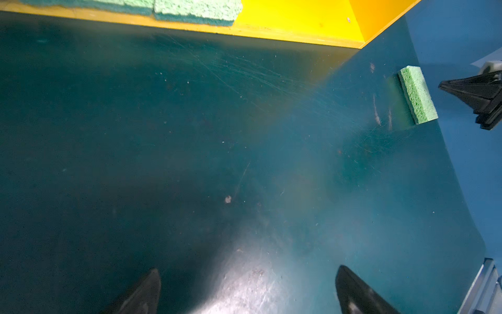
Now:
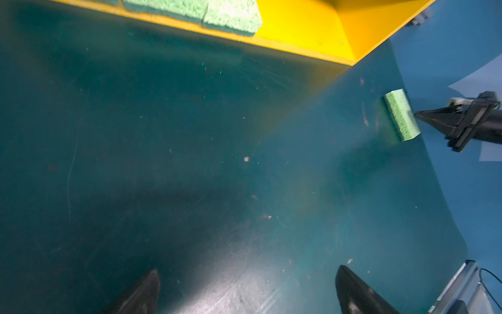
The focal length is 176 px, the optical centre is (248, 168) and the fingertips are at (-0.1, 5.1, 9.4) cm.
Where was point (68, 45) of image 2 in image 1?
out of view
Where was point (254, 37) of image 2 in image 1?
[233, 26]
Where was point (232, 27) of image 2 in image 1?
[200, 16]
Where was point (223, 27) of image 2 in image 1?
[186, 16]
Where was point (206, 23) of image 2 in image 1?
[160, 13]
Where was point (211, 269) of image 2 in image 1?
out of view
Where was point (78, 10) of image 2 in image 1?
out of view
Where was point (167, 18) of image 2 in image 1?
[98, 12]
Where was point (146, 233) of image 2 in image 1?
out of view
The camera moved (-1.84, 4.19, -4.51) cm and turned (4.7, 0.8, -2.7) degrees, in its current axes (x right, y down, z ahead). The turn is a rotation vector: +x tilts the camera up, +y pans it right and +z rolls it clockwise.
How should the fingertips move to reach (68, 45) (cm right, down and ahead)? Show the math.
Match in image 1: out of view, so can't triangulate
Estimated depth ≈ 13.1 cm
Right of the camera ≈ -13.3 cm
Down from the camera ≈ -8.6 cm
Offset = (right, down, depth) - fingertips = (-13.3, -8.6, 13.1) - (-0.1, 5.1, 9.4) = (-13.2, -13.7, 3.7) cm
Is that point where the fingertips would close? no
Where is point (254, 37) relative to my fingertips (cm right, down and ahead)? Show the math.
Match in image 1: (233, 26)
Lens distortion: small
Without the rotation = (233, 26) rotated by (-4.7, -0.8, 2.7) degrees = (237, 48)
Parallax in x = 237 - 254 = -17 px
Pixels from centre = 237 - 248 = -11 px
Depth = (focal length * move right - pixels from centre * move ahead) / parallax = (176 * (-1.84) - (-11) * (-4.51)) / (-17) = (-323.84 - 49.61) / (-17) = -373.45 / (-17) = 22.0 cm
Right of the camera ≈ 0.8 cm
Down from the camera ≈ -15.4 cm
Offset = (right, down, depth) - fingertips = (0.8, -15.4, 22.0) - (-0.1, 5.1, 9.4) = (0.9, -20.5, 12.6) cm
Is that point where the fingertips would close? no
